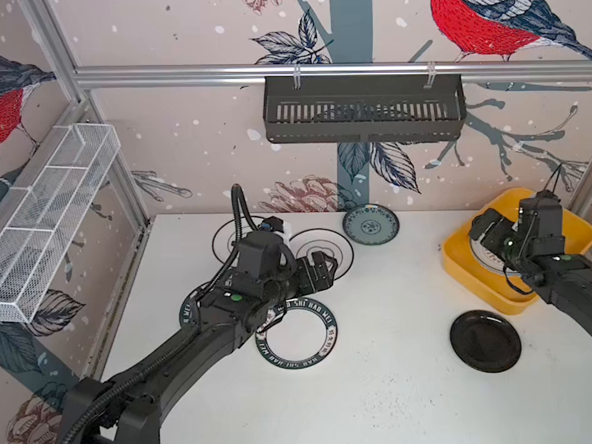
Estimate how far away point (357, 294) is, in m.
1.083
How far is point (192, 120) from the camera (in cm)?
105.6
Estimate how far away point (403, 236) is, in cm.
119.8
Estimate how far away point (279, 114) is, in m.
0.946
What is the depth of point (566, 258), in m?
0.667
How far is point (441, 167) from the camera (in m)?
1.165
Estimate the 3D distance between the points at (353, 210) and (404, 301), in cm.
31.8
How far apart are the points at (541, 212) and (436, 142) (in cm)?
48.7
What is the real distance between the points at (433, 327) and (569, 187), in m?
0.575
